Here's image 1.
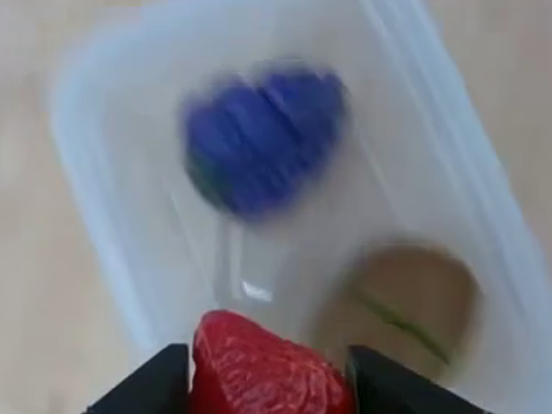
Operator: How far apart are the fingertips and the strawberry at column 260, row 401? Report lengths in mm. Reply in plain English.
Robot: 19 mm.
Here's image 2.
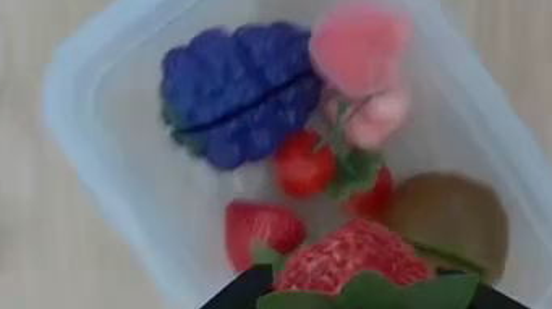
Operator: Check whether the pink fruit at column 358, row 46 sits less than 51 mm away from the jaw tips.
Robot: No
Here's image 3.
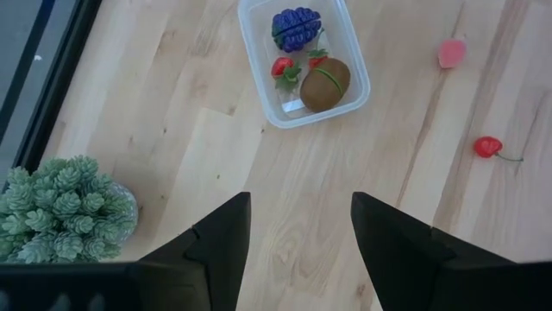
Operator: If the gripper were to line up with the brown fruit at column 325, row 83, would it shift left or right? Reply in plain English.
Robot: Looks like right.
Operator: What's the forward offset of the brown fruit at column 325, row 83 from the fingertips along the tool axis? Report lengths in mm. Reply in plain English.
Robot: Roughly 229 mm.
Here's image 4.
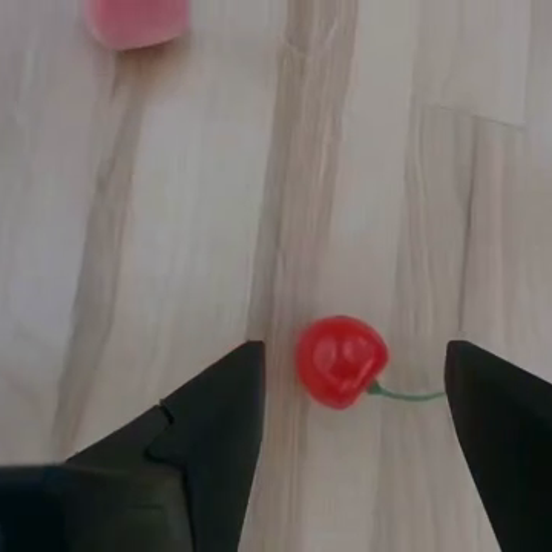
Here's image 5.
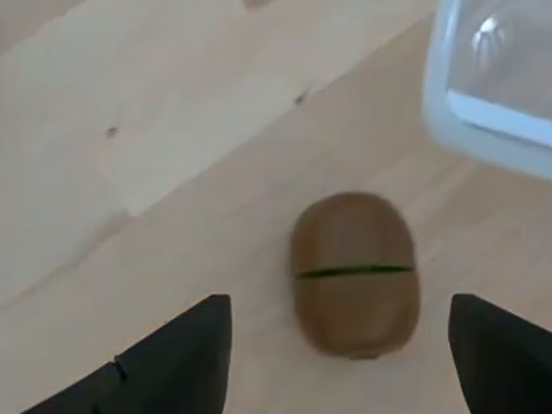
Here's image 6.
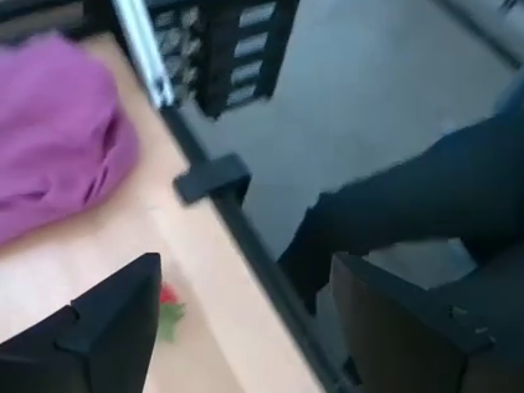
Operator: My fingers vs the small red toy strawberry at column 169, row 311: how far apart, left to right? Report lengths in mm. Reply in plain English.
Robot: Close to 40 mm to the left.
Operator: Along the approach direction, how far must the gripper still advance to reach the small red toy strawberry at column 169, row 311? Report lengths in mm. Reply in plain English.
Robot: 131 mm from the fingertips.
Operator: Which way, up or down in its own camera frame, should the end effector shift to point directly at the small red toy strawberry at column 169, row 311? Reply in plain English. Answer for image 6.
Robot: Down, in its own frame.
